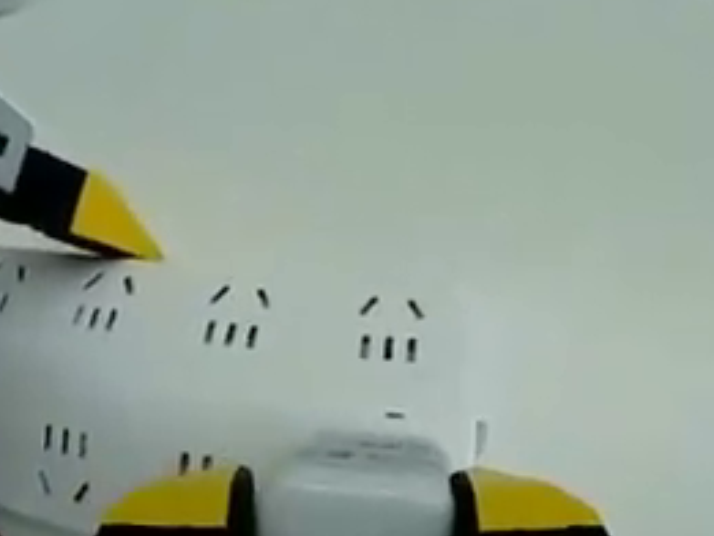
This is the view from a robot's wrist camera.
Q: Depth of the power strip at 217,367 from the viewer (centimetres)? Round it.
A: Looks like 16cm.
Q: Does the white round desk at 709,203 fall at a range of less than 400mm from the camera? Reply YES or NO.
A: YES
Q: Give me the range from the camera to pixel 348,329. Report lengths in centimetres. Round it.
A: Maybe 17cm.
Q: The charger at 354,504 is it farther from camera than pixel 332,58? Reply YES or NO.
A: NO
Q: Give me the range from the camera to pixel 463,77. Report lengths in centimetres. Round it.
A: Close to 24cm.
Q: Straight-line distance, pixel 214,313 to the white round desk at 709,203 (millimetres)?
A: Looks like 197mm.
